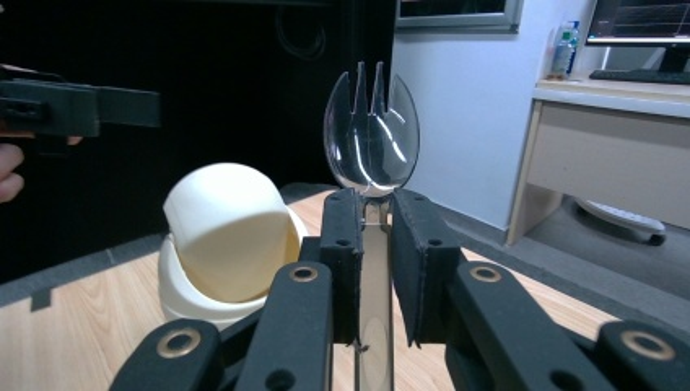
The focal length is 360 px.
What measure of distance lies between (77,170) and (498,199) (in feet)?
5.564

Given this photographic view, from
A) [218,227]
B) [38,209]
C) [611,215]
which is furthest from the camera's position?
[611,215]

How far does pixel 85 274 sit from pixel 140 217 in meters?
0.282

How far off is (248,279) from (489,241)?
1.564 meters

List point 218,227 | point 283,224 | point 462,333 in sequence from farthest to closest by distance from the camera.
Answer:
point 283,224 → point 218,227 → point 462,333

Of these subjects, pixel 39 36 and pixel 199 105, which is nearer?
pixel 39 36

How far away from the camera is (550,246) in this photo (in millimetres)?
1606

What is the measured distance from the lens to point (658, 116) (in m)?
1.097

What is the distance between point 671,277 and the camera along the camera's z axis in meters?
1.388

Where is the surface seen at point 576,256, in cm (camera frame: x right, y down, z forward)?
(100.9, 26.7, 152.5)

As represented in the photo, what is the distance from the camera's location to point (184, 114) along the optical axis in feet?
4.672

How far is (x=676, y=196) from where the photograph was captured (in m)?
1.126

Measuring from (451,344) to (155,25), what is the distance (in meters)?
1.500

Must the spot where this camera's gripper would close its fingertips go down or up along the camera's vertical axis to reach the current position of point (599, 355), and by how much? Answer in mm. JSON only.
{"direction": "down", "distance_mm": 19}

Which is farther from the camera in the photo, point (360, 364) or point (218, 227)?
point (218, 227)

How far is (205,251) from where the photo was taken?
0.892ft

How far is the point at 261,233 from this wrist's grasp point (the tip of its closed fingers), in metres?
0.198

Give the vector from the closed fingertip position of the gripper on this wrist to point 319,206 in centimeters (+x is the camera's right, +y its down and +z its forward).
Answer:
(-5.9, 1.6, 60.6)

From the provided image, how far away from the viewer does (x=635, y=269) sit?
144.0 centimetres

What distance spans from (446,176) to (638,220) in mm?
875

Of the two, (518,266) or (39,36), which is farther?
(518,266)

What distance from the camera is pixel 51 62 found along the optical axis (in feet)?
3.660

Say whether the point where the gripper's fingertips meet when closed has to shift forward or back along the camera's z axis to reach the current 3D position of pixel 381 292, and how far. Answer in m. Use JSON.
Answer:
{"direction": "back", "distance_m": 0.024}

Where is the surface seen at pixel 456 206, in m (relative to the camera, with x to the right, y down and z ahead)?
(0.559, 0.055, 1.764)

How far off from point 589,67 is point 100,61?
1.991m

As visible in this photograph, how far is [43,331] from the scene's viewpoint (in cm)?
42.7

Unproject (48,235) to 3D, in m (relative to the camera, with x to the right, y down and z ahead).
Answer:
(-1.088, 0.148, 1.289)
